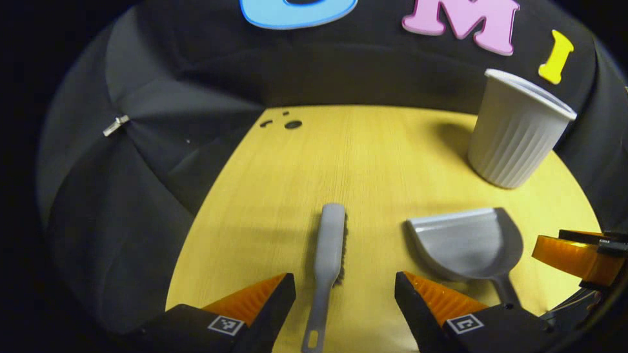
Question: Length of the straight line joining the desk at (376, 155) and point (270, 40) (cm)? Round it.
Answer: roughly 43 cm

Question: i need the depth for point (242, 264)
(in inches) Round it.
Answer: roughly 11 in

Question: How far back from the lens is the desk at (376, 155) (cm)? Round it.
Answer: roughly 43 cm

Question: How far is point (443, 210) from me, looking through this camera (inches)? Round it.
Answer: roughly 12 in

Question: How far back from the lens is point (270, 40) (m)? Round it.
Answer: roughly 0.41 m

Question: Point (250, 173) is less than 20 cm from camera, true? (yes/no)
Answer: no

